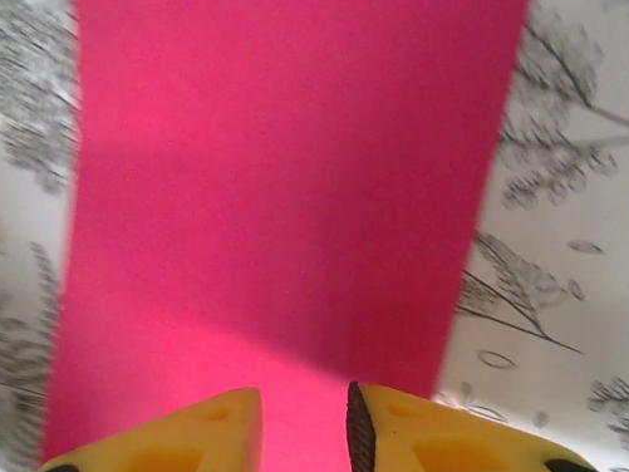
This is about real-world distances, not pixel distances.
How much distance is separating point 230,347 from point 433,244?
2.14 inches

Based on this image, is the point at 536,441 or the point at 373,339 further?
the point at 373,339

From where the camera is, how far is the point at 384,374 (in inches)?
4.16

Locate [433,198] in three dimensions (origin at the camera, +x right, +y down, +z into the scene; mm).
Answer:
(22, -7, 93)

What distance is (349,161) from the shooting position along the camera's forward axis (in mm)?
96

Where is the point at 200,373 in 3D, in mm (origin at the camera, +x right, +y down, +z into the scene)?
(-29, 34, 122)

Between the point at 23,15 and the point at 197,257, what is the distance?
0.236 feet

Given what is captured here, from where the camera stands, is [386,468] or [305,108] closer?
[386,468]

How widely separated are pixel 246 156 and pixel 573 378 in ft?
0.253

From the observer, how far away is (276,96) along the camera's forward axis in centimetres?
9.8

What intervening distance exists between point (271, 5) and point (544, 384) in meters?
0.090

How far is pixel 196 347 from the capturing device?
0.121 meters

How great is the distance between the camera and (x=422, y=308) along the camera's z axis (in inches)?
3.91

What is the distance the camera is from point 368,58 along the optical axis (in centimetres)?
9.0

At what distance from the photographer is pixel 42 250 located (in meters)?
0.130

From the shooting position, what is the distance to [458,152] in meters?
0.089

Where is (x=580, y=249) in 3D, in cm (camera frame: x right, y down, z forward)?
(4.7, 0.2, 8.7)

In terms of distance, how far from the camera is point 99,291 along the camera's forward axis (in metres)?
0.127

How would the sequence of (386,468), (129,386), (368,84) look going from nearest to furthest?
(386,468)
(368,84)
(129,386)

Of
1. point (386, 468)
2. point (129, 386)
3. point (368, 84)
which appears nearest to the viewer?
point (386, 468)

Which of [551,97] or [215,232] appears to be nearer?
[551,97]

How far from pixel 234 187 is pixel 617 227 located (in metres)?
0.073
